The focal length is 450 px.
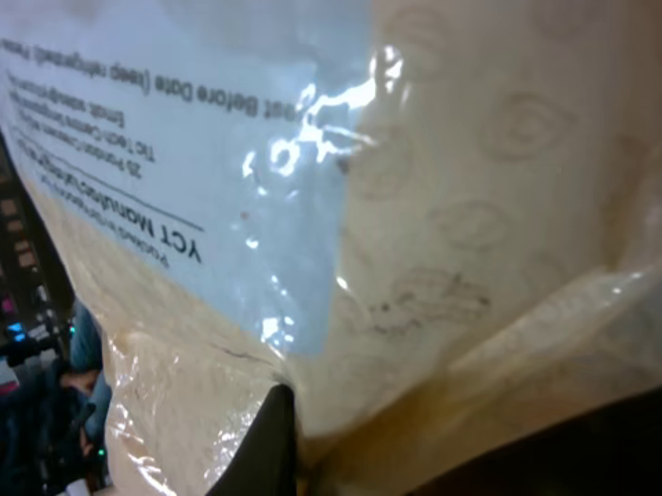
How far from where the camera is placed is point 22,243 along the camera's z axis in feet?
1.018

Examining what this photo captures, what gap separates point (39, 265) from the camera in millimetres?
324

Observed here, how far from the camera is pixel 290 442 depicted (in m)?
0.072

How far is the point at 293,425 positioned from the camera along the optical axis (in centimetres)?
7.7
